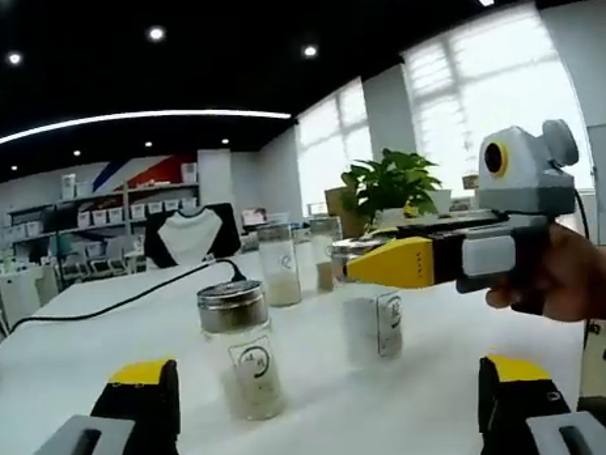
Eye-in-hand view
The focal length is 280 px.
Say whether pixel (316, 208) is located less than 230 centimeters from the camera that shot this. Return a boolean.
false
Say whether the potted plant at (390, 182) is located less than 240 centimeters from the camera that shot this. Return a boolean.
true
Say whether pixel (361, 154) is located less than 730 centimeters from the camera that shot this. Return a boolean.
true
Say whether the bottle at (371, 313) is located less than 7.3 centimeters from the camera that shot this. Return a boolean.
false
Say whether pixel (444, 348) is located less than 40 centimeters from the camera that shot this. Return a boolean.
true
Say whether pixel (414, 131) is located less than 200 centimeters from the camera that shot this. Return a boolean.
false
